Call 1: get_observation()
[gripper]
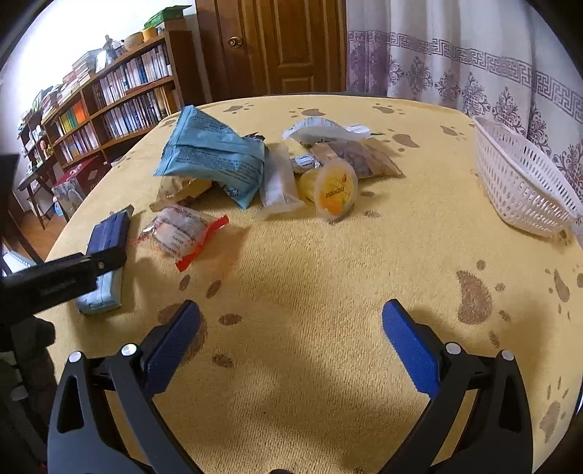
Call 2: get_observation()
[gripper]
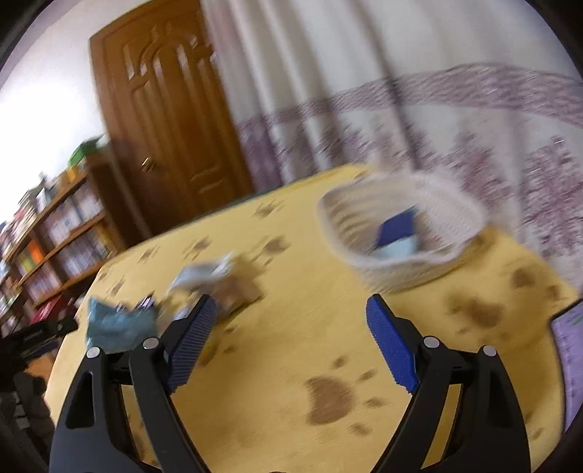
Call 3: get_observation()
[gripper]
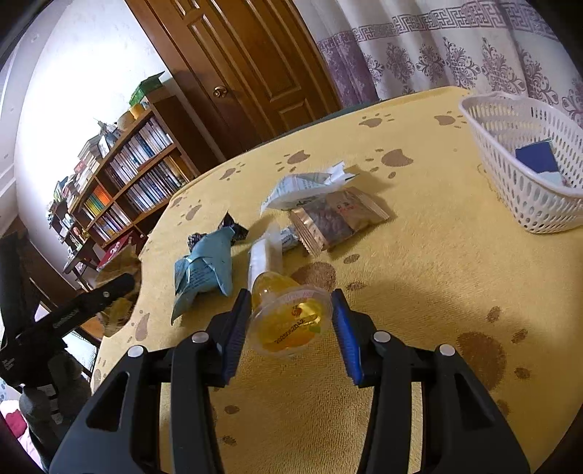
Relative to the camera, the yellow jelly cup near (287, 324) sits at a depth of 101 mm.
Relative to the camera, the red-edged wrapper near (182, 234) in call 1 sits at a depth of 149 mm.
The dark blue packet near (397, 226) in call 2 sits 252 mm from the camera.
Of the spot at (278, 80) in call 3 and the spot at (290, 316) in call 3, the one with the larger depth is the spot at (278, 80) in call 3.
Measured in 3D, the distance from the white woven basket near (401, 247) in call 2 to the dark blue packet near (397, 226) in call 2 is 48 mm.
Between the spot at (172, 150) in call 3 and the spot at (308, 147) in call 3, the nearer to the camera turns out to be the spot at (308, 147) in call 3.
